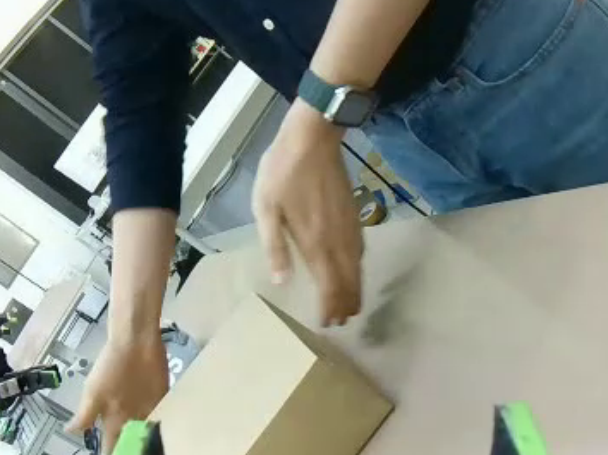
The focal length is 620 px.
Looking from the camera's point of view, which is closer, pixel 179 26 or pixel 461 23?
pixel 461 23

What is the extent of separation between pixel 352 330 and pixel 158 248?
242mm

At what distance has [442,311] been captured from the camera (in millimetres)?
514

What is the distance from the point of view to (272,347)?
1.701ft

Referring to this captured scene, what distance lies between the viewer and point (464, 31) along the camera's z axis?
1.824ft

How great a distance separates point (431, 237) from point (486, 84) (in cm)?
16.0

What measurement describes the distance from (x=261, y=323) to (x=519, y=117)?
0.32 m

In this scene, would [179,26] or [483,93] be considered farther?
[179,26]

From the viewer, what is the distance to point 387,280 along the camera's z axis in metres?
0.61

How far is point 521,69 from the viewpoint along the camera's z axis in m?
0.56

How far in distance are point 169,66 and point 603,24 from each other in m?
0.49

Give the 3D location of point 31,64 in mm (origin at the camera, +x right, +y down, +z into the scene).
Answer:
(-2837, -1724, 5912)

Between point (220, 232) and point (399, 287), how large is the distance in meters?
3.90

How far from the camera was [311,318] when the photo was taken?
2.266 ft

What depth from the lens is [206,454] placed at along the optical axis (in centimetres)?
48.6

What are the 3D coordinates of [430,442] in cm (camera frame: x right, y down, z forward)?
(9.3, 15.6, 42.8)

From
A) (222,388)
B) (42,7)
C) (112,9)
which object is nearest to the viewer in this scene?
(222,388)

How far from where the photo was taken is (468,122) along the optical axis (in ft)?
2.02

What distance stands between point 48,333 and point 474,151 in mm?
2003

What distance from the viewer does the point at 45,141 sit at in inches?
234.06

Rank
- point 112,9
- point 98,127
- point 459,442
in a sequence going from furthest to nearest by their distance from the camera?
point 98,127
point 112,9
point 459,442

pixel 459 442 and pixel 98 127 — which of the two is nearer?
pixel 459 442

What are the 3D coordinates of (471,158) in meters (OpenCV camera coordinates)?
(0.180, -0.075, 0.650)
